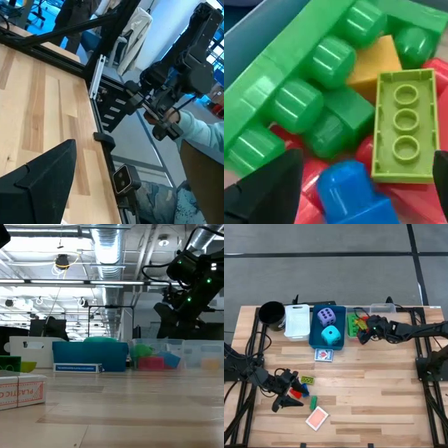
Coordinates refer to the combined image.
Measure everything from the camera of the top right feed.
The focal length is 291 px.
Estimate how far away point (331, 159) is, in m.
0.172
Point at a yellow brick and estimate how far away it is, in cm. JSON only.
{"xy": [378, 66], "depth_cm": 17.9}
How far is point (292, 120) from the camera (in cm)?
14.6
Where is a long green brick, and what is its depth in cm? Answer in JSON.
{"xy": [293, 84], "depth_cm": 14.9}
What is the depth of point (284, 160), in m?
0.094
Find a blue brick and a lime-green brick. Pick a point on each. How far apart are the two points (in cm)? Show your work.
Blue brick: at (355, 208), depth ≈ 13.8 cm
Lime-green brick: at (406, 126), depth ≈ 15.3 cm
Difference in the image plane ≈ 4.7 cm
Depth difference = 15.3 - 13.8 = 1.5 cm
Straight-line distance = √(difference in the image plane² + depth difference²) = √(4.7² + 1.5²) = 4.9 cm
